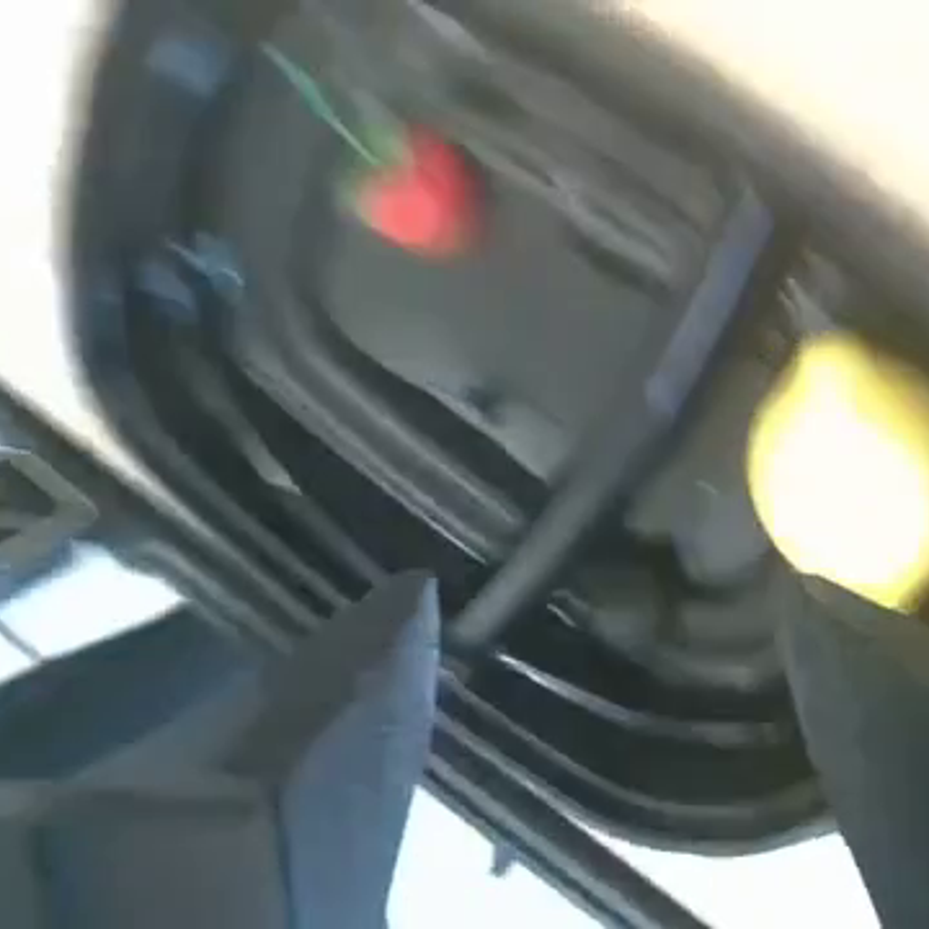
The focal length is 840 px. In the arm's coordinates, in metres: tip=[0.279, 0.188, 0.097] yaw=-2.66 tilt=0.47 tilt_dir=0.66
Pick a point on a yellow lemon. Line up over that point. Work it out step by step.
Yellow lemon: at (860, 442)
Spot straight below the gripper: (760, 419)
Offset right in the picture ≈ 0.020 m
Offset up in the picture ≈ 0.000 m
Picture right, in the arm's axes = (cos(yaw), sin(yaw)) = (cos(-2.66), sin(-2.66)) = (-0.886, -0.463)
Picture up, in the arm's axes = (-sin(yaw), cos(yaw)) = (0.463, -0.886)
Move = offset right × picture right + offset up × picture up = 0.020 × (-0.886, -0.463) + 0.000 × (0.463, -0.886) = (-0.018, -0.009) m
Goal = tip + move = (0.279, 0.188) + (-0.018, -0.009) = (0.261, 0.179) m
Distance to move = √((-0.018)² + (-0.009)²) = 0.02012 m
Lined up to begin with (within 0.02 m)? 0.02012 ≥ 0.02, so no
